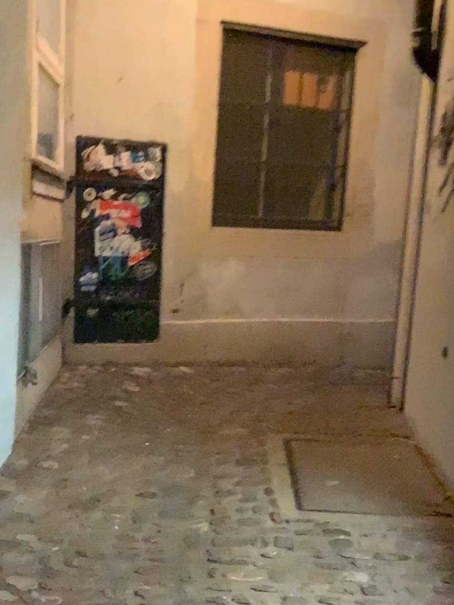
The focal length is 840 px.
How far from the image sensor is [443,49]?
3.92 m

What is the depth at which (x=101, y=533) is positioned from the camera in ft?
9.54

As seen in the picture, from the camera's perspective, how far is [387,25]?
15.4ft

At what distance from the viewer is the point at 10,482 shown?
3.27 meters

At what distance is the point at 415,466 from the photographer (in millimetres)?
3724

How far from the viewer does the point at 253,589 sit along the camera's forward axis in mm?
2593

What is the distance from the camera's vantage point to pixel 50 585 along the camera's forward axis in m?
2.51

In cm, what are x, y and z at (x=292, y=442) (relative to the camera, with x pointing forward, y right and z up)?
(400, 31, -67)

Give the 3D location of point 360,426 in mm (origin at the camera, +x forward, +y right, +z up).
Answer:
(4297, 680, -636)

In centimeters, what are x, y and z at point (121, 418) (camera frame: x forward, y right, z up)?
(428, -54, -60)

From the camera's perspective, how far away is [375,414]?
449cm

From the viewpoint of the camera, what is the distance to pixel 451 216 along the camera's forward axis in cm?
373
